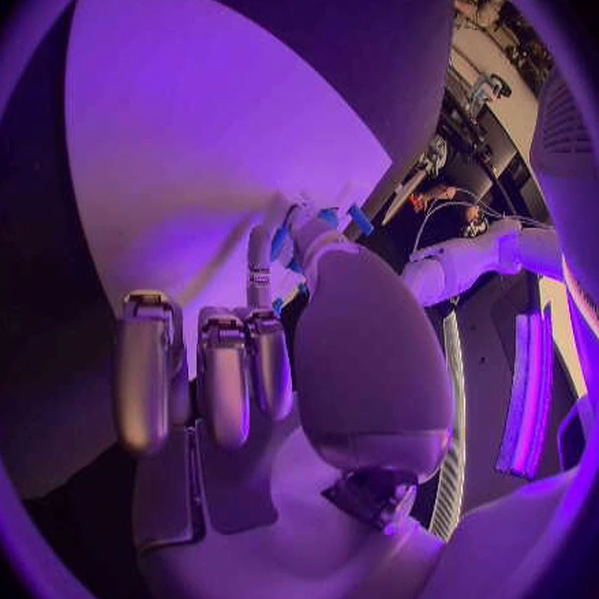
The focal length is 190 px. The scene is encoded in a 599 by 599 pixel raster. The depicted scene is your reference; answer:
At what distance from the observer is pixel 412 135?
0.266 m

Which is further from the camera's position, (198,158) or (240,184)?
(240,184)

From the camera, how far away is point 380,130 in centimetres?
16.5

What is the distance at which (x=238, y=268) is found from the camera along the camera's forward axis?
0.158 meters

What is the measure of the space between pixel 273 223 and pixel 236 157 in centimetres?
5.8

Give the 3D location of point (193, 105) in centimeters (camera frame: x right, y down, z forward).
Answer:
(-4.0, -5.8, 4.7)

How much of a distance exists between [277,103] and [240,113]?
0.071ft

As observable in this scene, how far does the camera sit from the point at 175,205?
71 millimetres

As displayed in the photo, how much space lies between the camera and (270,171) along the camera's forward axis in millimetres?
104

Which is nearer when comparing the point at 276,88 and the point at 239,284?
the point at 276,88

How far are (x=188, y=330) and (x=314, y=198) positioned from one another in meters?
0.166

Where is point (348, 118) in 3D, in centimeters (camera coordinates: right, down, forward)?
(4.1, -11.4, 11.5)

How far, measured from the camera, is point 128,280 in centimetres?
7.3

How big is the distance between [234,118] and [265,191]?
0.052m

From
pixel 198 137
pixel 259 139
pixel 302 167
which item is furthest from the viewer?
pixel 302 167

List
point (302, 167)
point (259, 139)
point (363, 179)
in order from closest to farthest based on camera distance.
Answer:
1. point (259, 139)
2. point (302, 167)
3. point (363, 179)

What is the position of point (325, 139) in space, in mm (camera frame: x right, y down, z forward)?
(21, -96, 117)

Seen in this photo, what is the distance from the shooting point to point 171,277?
0.328 feet

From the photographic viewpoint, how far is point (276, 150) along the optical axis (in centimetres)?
9.5

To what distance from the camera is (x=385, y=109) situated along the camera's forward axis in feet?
0.456

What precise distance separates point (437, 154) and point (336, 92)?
143.4 centimetres

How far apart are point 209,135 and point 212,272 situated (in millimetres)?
87

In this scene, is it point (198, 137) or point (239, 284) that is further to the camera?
point (239, 284)
